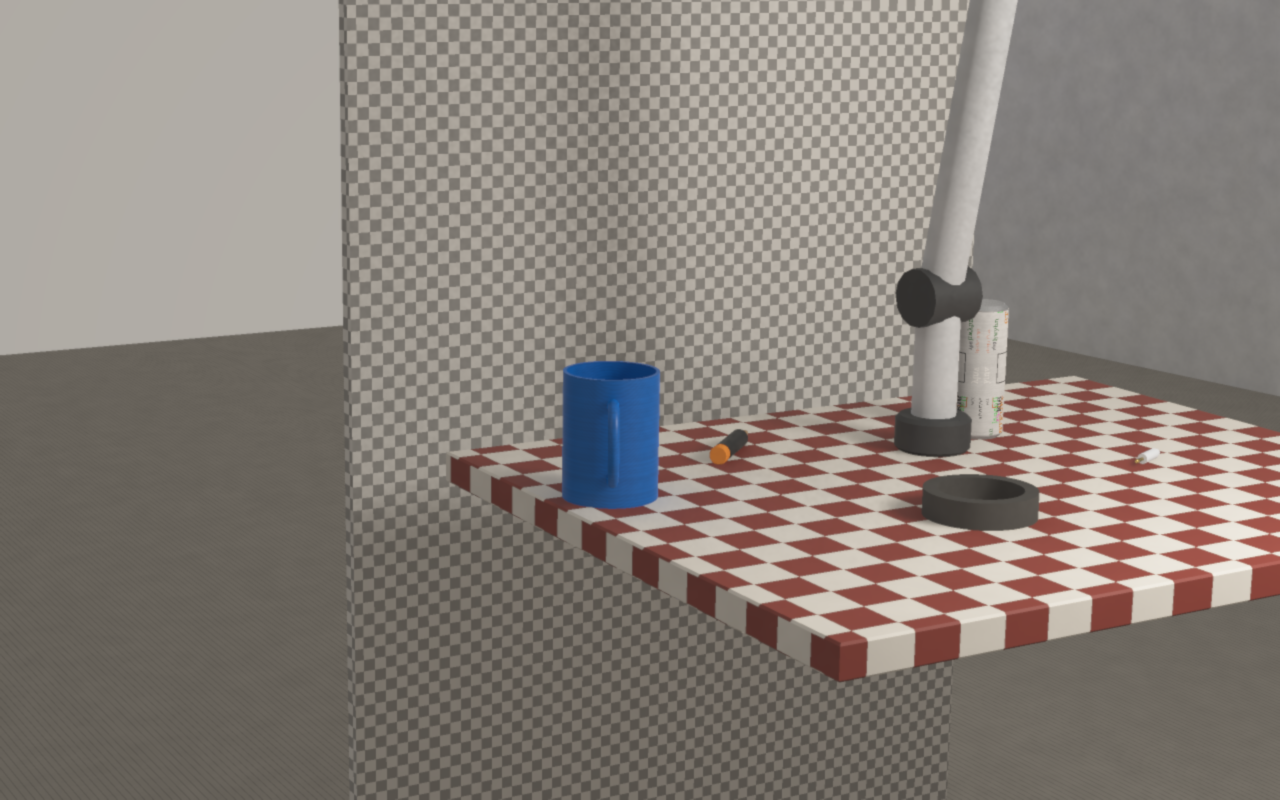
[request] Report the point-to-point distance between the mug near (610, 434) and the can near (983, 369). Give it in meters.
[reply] 0.48 m
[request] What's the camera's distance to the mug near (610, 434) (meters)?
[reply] 1.88 m
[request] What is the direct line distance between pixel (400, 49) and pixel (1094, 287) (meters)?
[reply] 4.36 m
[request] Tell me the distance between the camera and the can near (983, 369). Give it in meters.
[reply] 2.18 m
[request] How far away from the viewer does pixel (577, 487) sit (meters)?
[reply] 1.93 m
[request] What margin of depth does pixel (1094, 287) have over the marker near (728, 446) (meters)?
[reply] 4.22 m
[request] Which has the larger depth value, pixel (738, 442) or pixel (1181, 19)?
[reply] Pixel (1181, 19)
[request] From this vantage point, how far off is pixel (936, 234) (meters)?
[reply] 2.09 m
